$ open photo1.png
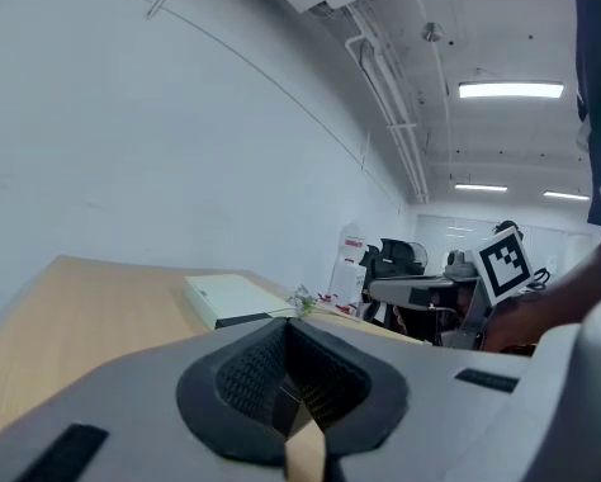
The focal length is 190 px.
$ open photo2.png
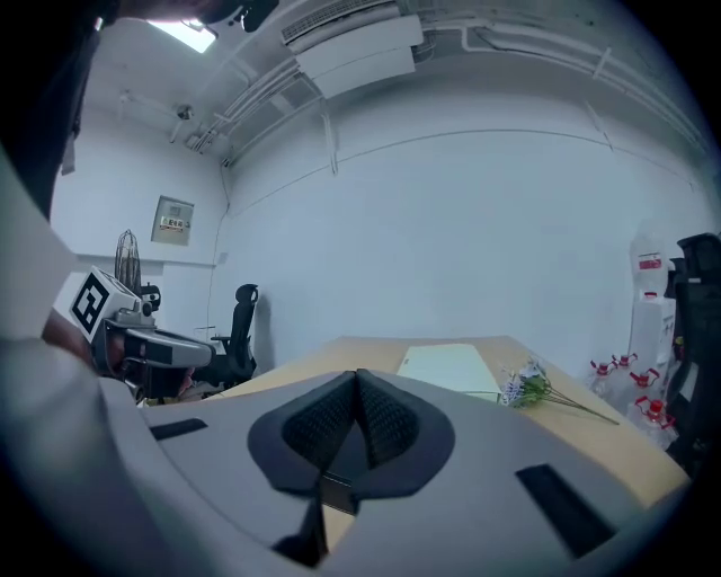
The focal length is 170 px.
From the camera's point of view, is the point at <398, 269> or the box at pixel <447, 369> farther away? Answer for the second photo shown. point at <398, 269>
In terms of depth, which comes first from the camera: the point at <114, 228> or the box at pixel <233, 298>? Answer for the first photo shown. box at pixel <233, 298>
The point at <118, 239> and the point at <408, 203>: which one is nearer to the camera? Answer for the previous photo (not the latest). point at <118, 239>
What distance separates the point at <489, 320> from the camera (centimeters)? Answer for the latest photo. 82.4
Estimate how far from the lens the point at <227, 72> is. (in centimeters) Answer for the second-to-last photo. 87.8
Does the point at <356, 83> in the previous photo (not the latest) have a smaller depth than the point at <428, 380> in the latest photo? No
